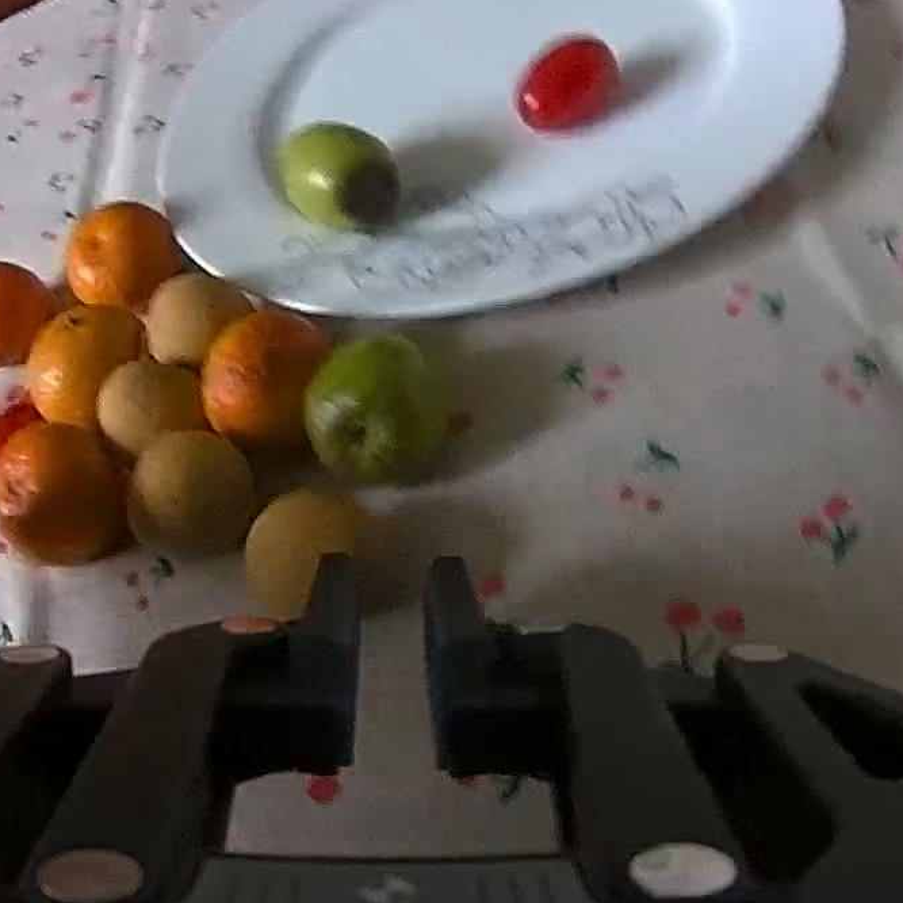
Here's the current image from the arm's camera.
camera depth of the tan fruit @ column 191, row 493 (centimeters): 19.8
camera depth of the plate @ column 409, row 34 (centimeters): 31.6
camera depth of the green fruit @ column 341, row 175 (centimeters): 24.2
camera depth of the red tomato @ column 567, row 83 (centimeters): 25.0
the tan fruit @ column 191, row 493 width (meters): 0.026
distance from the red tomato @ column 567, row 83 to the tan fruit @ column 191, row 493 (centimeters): 13.9
